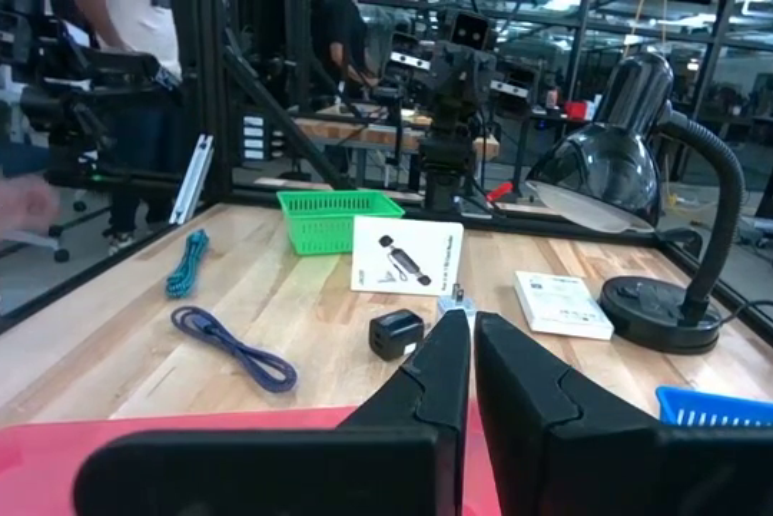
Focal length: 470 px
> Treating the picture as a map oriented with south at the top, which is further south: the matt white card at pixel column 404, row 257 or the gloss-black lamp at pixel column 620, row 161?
The gloss-black lamp.
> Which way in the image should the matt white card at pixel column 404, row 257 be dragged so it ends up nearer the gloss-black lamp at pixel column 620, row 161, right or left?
Right.
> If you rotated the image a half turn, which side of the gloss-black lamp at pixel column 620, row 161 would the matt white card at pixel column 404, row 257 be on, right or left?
Right.
